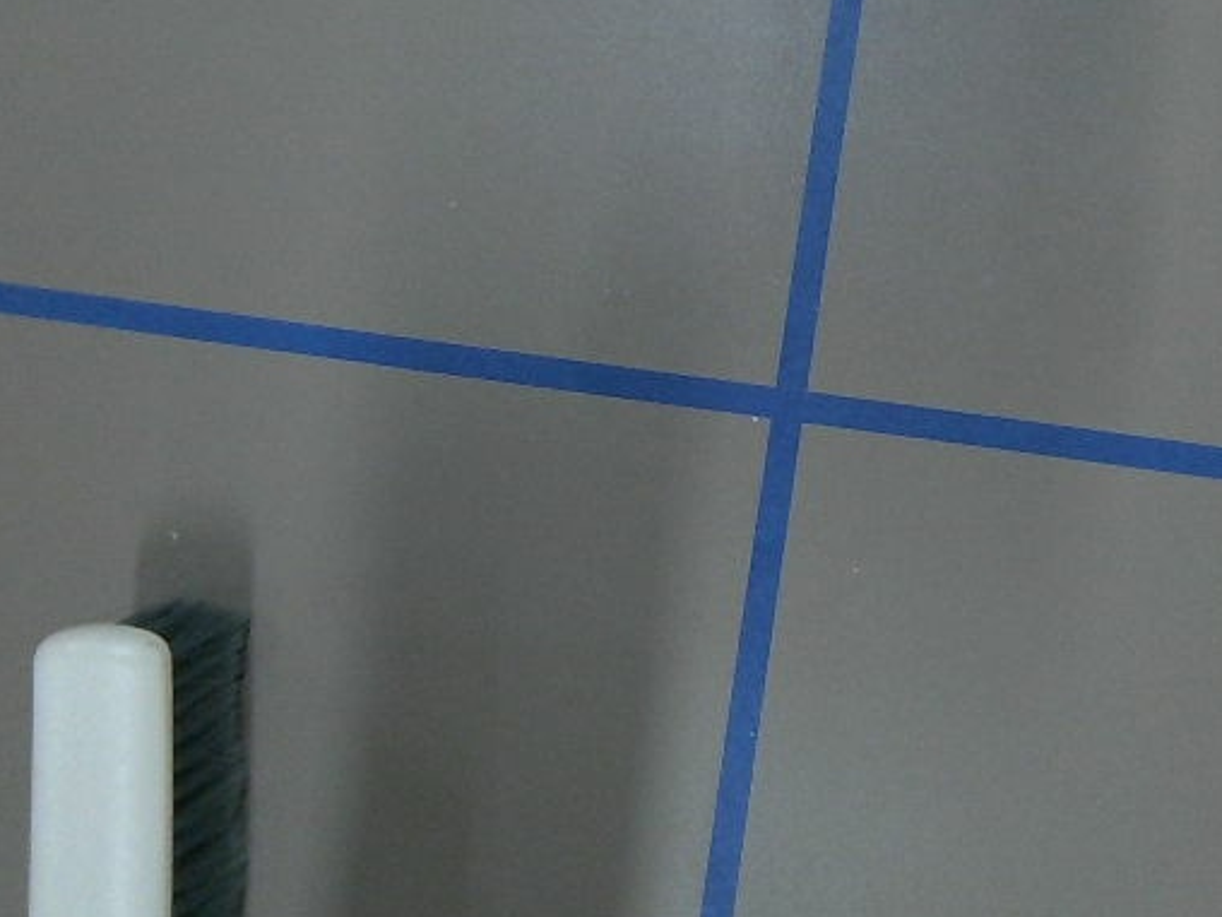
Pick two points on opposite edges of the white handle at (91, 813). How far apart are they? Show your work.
True size ≈ 3.6 cm
Edge pixels: (33, 812), (170, 815)
Size in the image = √((170 - 33)² + (815 - 812)²) = 137 px
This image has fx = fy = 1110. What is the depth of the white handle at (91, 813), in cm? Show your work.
Depth = focal length × true size / size in the image = 1110 × 3.6 / 137 = 29.2 cm
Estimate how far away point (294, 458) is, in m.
0.355
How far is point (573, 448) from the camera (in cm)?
35.0
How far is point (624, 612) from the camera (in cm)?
34.7
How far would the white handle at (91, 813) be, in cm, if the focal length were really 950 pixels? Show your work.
Depth = focal length × true size / size in the image = 950 × 3.6 / 137 = 25.0 cm
